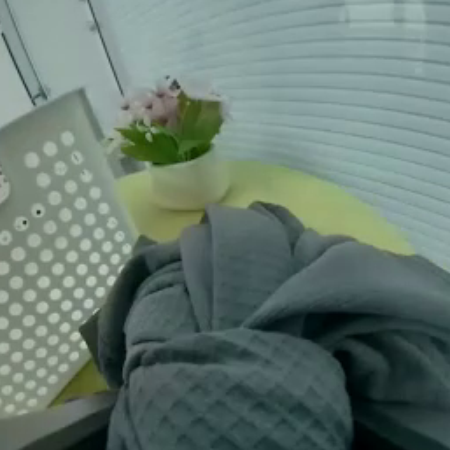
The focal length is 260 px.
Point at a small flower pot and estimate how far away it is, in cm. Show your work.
Location: (181, 186)
Edge pixels: (153, 194), (227, 170)
Size in pixels = √((227 - 153)² + (194 - 170)²) = 78 px
True size ≈ 12.4 cm
Depth = focal length × true size / size in pixels = 260 × 12.4 / 78 = 41.3 cm
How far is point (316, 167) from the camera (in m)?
0.451
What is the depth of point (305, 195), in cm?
38.7
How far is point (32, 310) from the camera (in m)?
0.181
